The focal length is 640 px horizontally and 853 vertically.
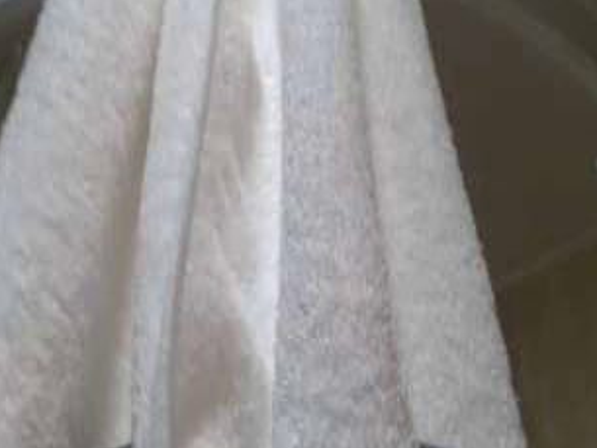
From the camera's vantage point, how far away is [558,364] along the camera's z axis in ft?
3.406

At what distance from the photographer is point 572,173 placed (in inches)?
41.34

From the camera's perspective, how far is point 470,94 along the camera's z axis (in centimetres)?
95.8

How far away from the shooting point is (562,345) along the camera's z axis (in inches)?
41.26

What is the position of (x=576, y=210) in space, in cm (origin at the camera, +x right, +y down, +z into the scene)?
(44.6, -1.5, 106.8)

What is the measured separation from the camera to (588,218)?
107.8cm

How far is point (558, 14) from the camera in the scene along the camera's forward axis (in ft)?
1.655

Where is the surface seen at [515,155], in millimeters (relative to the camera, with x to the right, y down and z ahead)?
(332, -78, 1015)

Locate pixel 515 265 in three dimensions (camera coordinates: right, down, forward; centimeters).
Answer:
(37.3, 5.4, 113.2)

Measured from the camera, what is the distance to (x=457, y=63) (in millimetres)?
938

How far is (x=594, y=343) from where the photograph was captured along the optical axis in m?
1.020

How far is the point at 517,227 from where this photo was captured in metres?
1.089
